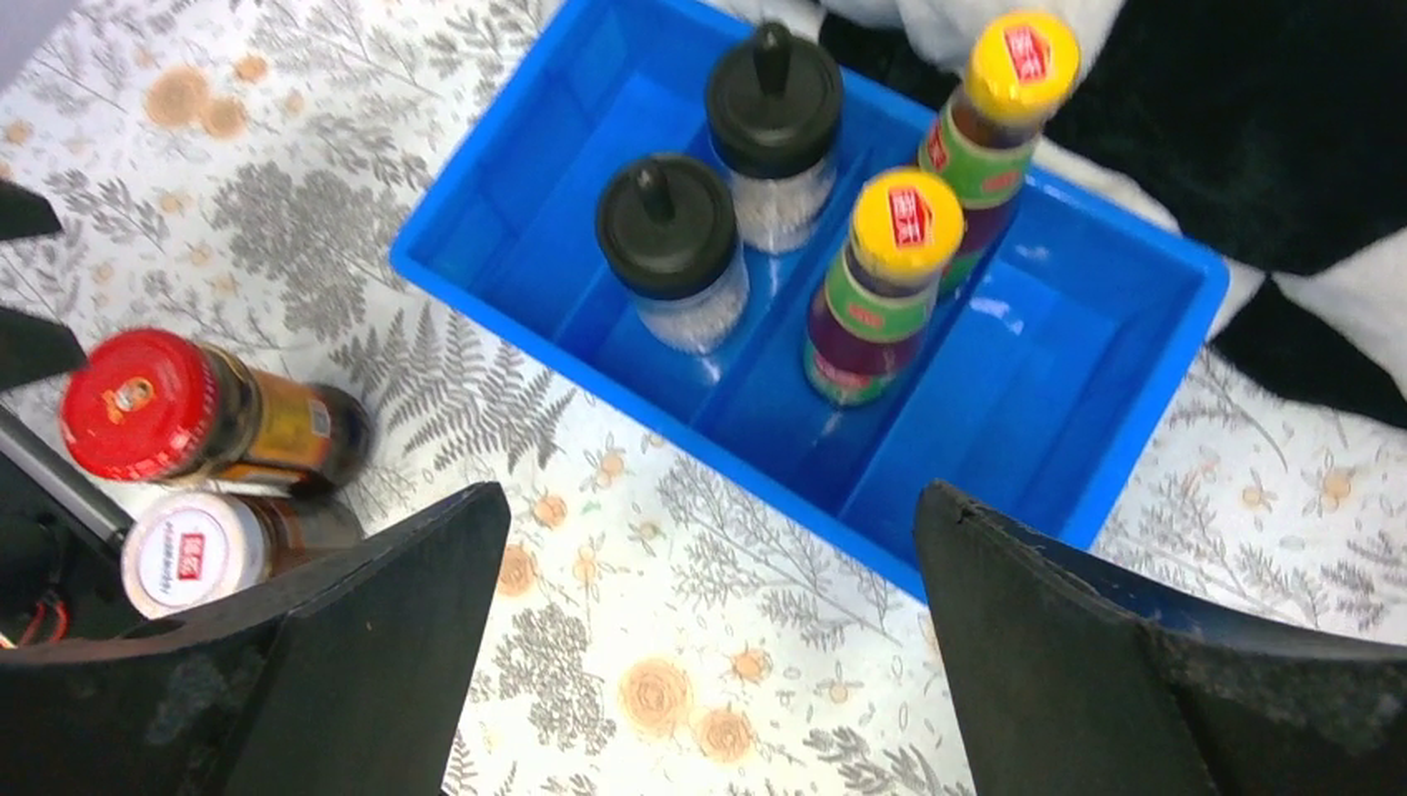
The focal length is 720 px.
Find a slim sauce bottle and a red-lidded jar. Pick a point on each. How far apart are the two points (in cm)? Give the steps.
Slim sauce bottle: pixel (1022, 67), depth ≈ 21.8 cm
Red-lidded jar: pixel (173, 415), depth ≈ 29.3 cm
Difference across the image ≈ 33.5 cm
Depth difference = 29.3 − 21.8 = 7.5 cm
Distance = √(difference across the image² + depth difference²) = √(33.5² + 7.5²) = 34.3 cm
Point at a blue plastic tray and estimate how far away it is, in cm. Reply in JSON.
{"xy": [1017, 415], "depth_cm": 38.9}
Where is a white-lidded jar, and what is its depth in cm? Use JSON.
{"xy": [213, 543], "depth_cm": 32.4}
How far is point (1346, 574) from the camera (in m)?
0.361
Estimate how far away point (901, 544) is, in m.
0.383
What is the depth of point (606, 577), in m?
0.398
